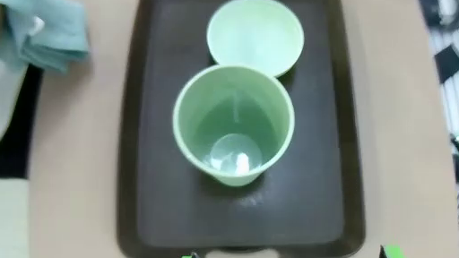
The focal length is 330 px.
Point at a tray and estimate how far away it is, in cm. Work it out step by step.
Position in the image: (301, 210)
Endpoints: (122, 119), (354, 119)
Span in the image = 354 − 122 = 232 px
Actual span ≈ 28.5 cm
Distance from the camera = focal length × actual span ÷ span in the image = 330 × 28.5 ÷ 232 = 40.5 cm
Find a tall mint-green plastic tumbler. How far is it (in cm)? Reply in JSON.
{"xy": [233, 112], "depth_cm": 32.3}
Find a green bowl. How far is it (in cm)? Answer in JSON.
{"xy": [255, 33], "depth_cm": 38.2}
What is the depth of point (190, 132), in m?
0.266
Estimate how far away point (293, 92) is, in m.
0.414
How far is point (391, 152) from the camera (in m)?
0.417
